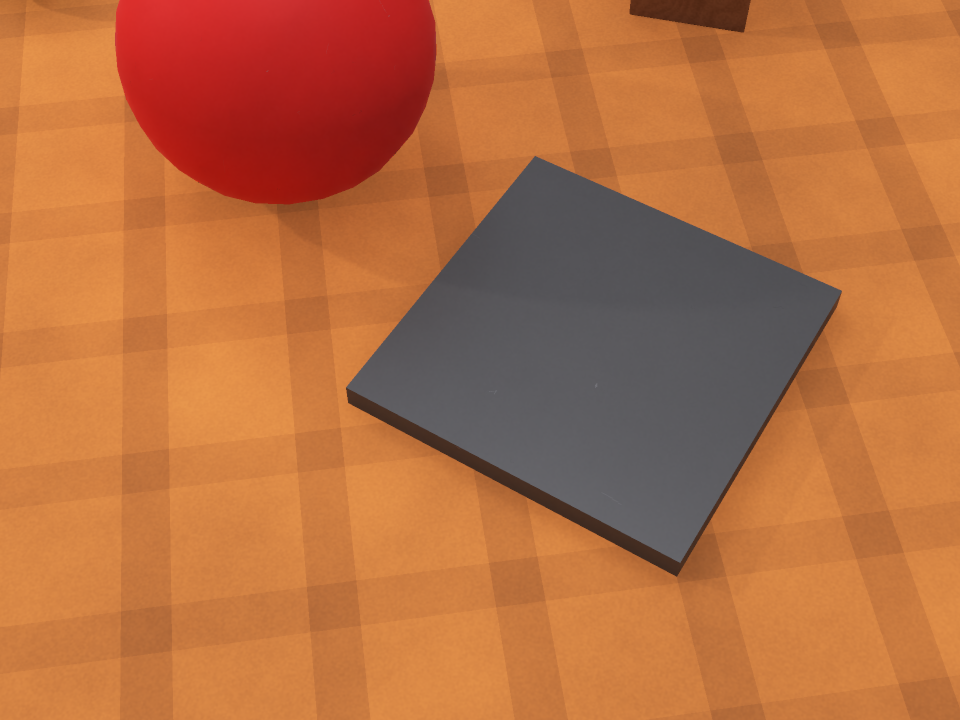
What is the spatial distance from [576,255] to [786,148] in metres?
0.070

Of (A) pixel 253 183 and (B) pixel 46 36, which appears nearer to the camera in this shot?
(A) pixel 253 183

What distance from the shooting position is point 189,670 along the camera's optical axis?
276 mm

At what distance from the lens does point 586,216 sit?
1.106ft

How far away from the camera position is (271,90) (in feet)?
0.977

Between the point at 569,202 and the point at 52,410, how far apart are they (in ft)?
0.429

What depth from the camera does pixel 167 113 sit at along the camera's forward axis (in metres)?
0.308

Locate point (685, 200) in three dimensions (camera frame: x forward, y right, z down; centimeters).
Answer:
(34.8, 5.1, -4.0)

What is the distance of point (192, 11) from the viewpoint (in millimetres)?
297

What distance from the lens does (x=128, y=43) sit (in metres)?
0.309

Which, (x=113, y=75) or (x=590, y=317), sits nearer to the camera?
(x=590, y=317)

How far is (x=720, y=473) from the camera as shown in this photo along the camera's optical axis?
0.295 metres

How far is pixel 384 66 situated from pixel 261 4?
0.098 ft

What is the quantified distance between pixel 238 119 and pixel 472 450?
0.287 feet

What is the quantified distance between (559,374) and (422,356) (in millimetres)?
31

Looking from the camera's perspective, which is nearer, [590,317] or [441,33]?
[590,317]

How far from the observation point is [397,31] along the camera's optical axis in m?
0.308

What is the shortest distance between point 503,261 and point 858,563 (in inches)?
4.17

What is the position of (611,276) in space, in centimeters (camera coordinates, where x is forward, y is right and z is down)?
(32.6, 3.1, -2.0)

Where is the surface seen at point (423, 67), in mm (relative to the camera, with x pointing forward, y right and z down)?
(320, -13, -67)

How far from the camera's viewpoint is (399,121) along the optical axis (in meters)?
0.319
